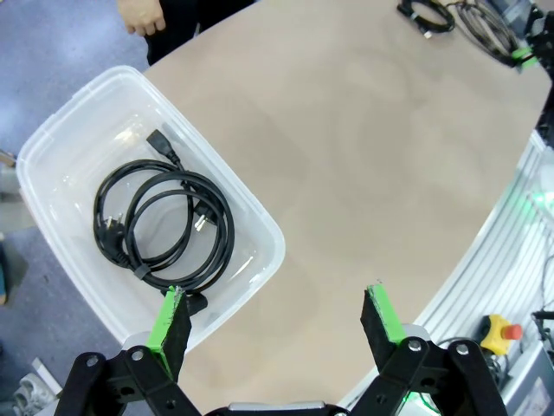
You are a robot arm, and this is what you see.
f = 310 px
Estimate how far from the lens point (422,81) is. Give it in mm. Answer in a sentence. Point (422,81) is at a depth of 524 millimeters.
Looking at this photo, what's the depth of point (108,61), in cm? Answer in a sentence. The depth of point (108,61) is 140.9 centimeters.
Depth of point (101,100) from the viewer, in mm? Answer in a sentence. In this image, the depth of point (101,100) is roughly 354 millimeters.
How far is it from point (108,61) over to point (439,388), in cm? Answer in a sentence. From point (108,61) to point (439,388) it is 187.2 centimeters.
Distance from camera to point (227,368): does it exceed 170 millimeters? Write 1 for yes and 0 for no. 1
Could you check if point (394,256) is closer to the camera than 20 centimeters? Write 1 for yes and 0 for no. 0
